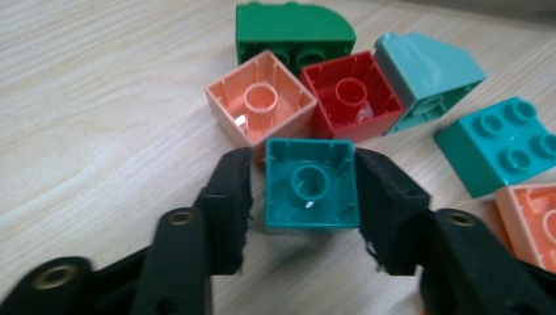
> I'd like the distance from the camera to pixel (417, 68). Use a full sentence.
In this image, the depth of pixel (417, 68) is roughly 10.9 centimetres.
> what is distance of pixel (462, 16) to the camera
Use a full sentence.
Pixel (462, 16) is at a depth of 16.2 centimetres.
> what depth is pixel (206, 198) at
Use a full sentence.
The camera depth at pixel (206, 198) is 7.2 centimetres.
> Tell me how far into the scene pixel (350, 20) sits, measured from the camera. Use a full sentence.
Measured from the camera, pixel (350, 20) is 15.8 centimetres away.
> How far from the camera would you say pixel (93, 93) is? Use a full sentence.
Along the camera's viewing axis, pixel (93, 93) is 13.5 centimetres out.
